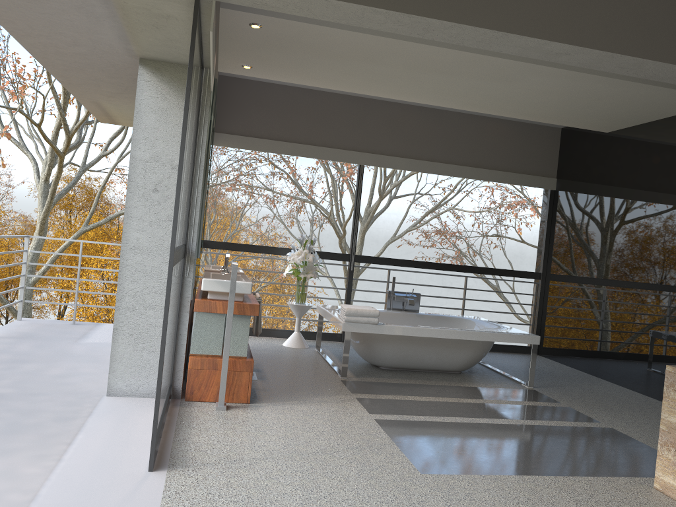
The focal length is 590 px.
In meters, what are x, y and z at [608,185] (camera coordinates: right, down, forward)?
(3.07, -0.70, 6.66)

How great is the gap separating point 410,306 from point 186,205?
370 cm

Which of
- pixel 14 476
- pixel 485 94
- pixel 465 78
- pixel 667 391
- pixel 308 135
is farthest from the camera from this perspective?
pixel 308 135

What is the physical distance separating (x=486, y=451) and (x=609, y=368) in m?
3.38

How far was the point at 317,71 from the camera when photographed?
18.1 ft

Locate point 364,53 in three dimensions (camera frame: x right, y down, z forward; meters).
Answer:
(0.22, -1.61, 4.86)

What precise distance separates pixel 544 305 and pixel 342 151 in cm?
334

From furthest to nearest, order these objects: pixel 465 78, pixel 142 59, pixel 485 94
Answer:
pixel 485 94, pixel 465 78, pixel 142 59

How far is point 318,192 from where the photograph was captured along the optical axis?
28.9 feet

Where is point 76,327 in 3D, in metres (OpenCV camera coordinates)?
(-2.84, 0.87, 6.38)

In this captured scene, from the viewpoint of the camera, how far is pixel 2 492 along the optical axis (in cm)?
247

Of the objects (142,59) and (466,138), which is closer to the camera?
(142,59)

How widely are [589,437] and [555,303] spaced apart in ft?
11.4

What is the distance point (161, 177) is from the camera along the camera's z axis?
4020 millimetres

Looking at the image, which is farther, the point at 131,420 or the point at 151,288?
the point at 151,288

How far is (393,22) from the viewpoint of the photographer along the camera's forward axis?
9.55ft

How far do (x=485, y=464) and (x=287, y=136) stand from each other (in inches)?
182

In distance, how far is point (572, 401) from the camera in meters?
5.24

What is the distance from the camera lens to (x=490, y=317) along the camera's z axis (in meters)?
9.33

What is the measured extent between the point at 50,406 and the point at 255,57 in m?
3.32

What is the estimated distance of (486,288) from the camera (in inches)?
367

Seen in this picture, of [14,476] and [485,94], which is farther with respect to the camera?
[485,94]

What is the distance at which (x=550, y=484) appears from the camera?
3184 millimetres
